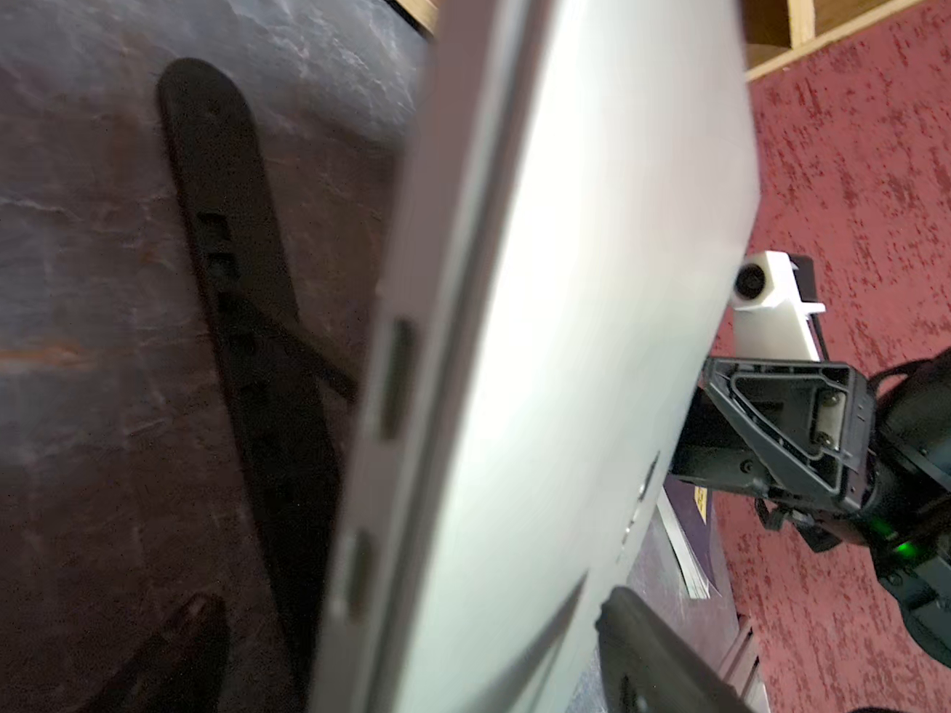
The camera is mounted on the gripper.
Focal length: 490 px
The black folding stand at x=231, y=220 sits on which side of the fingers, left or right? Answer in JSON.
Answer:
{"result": "left"}
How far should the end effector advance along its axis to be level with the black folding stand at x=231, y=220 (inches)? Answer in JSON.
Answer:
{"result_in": 3.1}
